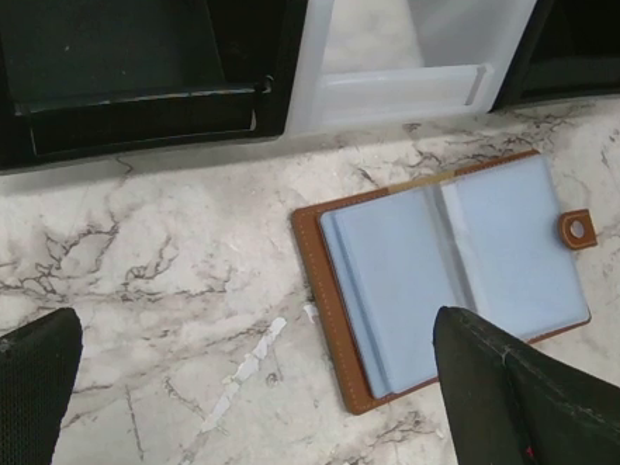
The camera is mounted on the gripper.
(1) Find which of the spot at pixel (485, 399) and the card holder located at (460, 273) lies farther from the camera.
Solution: card holder located at (460, 273)
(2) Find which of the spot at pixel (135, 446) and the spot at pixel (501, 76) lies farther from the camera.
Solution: spot at pixel (501, 76)
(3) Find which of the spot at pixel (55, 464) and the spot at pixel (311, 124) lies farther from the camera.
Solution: spot at pixel (311, 124)
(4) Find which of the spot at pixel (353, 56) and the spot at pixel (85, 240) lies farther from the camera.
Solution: spot at pixel (353, 56)
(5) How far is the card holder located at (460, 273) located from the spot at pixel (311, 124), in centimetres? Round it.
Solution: 12
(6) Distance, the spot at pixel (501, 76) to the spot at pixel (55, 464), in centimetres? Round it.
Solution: 27
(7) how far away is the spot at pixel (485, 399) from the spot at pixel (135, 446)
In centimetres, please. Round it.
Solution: 18
